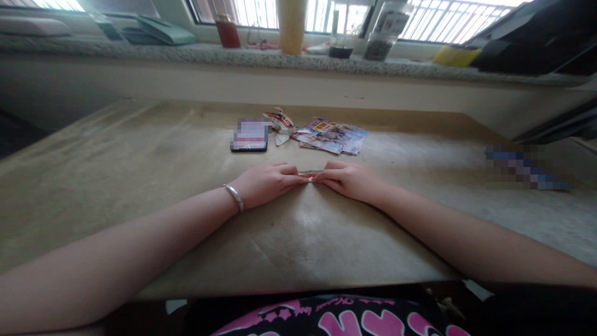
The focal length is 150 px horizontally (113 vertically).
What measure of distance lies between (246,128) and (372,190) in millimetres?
368

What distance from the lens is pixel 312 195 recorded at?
0.269 meters

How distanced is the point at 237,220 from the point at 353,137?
361 millimetres

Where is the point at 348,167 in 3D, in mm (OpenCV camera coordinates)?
(72, -2, 237)

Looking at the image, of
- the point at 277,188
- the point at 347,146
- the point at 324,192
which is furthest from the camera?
the point at 347,146

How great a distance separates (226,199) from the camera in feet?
0.634

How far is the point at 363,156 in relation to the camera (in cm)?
34.9

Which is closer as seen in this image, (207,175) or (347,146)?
(207,175)

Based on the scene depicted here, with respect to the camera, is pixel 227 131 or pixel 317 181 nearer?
pixel 317 181

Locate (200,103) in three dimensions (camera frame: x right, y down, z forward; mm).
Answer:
(-317, -270, 462)

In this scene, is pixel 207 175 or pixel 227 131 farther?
pixel 227 131

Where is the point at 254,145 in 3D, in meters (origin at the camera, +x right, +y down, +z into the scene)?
(-0.109, -0.071, 0.335)

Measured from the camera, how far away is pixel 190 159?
300 millimetres

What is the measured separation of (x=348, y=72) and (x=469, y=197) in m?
0.483

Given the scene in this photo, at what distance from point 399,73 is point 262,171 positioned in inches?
20.48

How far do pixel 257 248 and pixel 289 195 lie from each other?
0.111 meters

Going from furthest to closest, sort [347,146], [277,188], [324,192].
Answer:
[347,146], [324,192], [277,188]

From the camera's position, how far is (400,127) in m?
0.452

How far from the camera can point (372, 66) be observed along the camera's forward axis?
39.5 centimetres

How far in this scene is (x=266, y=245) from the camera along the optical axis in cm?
20.3

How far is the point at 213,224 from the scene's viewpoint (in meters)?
0.190

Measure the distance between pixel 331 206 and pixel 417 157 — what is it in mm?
277

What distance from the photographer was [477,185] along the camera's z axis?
0.312 m
